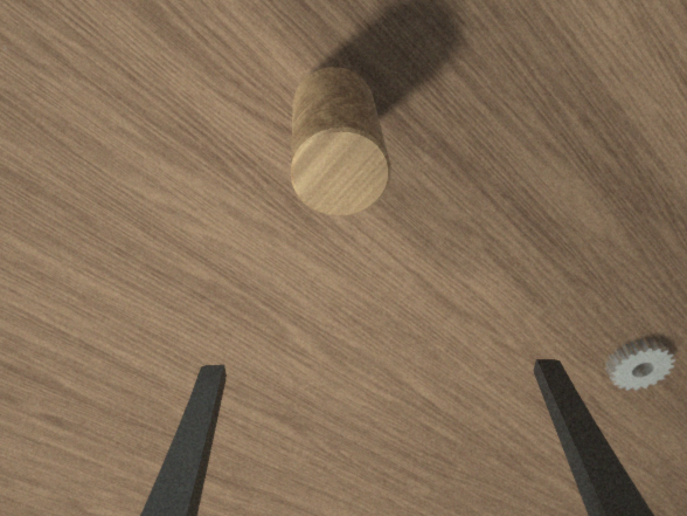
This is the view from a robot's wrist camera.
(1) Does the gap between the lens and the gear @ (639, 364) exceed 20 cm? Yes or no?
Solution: Yes.
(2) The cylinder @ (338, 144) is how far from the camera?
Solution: Roughly 22.3 cm.
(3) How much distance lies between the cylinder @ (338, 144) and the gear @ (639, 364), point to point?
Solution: Roughly 33.4 cm.
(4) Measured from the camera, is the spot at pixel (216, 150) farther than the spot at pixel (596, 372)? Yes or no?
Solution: No.
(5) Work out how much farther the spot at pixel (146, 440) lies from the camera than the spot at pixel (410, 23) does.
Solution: Roughly 18.4 cm.
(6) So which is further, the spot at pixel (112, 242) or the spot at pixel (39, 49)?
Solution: The spot at pixel (112, 242).
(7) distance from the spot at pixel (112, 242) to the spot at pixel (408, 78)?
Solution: Roughly 19.4 cm.
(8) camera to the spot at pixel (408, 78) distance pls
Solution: Roughly 28.2 cm.
